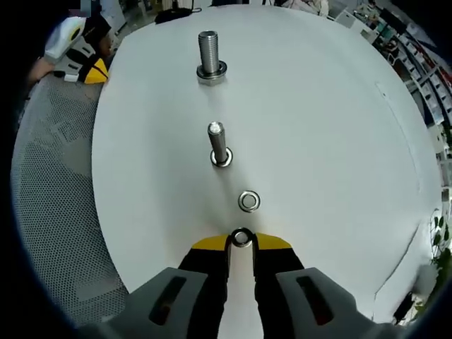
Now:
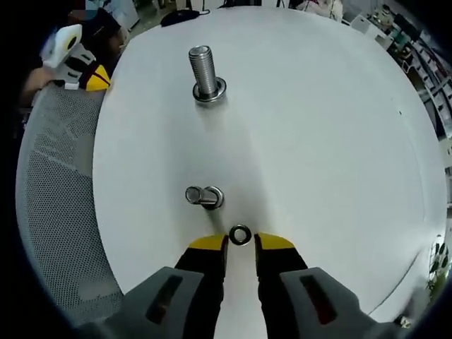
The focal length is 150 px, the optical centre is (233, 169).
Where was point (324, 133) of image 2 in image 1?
[316, 105]
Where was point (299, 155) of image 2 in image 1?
[297, 123]
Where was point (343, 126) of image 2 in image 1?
[332, 100]
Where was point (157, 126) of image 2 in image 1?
[162, 105]
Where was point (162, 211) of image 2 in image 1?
[169, 182]
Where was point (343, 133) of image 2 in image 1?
[333, 107]
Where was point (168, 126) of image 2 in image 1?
[172, 103]
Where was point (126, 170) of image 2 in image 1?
[129, 148]
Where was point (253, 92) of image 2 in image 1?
[249, 74]
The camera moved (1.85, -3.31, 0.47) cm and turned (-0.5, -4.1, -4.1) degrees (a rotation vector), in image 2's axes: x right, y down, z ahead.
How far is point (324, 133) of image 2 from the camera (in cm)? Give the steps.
Match in image 1: (316, 105)
Lens distortion: too large to triangulate
Depth by eye: about 14.3 cm
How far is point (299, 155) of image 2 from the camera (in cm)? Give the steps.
Match in image 1: (297, 123)
Lens distortion: too large to triangulate
Depth by eye: about 13.7 cm
